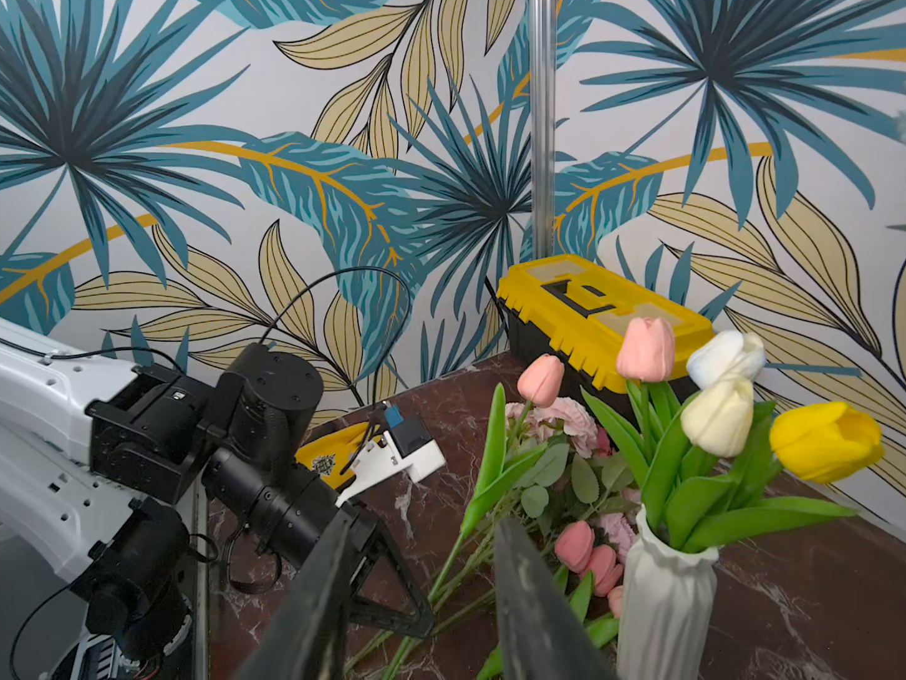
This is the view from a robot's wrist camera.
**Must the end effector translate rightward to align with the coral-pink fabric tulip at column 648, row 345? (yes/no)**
yes

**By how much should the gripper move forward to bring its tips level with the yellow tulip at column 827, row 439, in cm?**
roughly 9 centimetres

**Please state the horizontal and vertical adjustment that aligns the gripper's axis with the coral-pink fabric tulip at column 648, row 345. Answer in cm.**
15 centimetres right, then 6 centimetres down

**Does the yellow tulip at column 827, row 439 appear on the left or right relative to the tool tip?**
right

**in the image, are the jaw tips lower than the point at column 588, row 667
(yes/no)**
no

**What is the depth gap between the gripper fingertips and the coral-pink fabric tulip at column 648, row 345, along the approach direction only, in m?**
roughly 0.18 metres

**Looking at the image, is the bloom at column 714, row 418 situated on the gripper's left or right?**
right

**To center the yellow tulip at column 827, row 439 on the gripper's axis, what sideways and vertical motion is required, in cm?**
20 centimetres right, then 6 centimetres down

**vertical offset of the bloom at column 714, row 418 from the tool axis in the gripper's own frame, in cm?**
7 centimetres down

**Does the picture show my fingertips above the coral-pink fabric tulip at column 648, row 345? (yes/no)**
no

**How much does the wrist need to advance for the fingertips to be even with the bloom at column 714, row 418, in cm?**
roughly 12 centimetres

